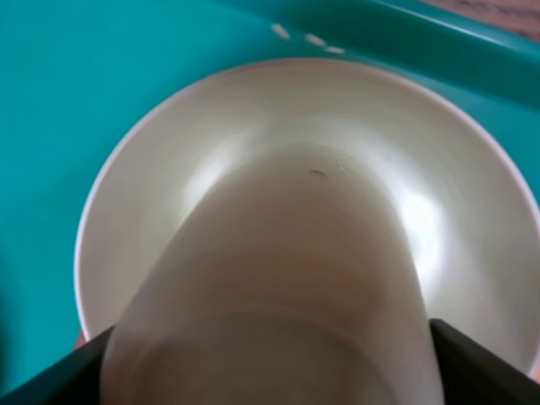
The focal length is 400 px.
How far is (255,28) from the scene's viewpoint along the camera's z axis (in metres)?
0.130

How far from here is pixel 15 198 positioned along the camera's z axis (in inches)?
6.14

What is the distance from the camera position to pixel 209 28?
5.21 inches

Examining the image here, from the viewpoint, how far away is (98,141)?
0.479 feet

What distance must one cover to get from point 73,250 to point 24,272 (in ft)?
0.082

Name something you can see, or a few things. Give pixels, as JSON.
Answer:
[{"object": "cup", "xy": [274, 280]}]

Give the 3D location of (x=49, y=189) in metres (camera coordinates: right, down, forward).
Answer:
(-0.085, -0.005, 0.153)

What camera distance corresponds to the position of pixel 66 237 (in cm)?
15.6

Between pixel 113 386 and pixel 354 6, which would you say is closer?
pixel 113 386

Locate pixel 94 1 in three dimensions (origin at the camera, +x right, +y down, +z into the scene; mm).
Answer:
(-61, -69, 135)

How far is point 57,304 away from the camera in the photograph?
0.538 ft

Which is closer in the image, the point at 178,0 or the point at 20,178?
the point at 178,0

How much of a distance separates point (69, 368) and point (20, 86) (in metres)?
0.120

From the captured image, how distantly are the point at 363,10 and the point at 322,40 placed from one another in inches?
0.65

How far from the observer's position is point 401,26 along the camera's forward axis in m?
0.117

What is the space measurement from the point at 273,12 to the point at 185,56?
34 mm

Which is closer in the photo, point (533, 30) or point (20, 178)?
point (533, 30)

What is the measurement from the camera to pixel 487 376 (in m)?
0.065
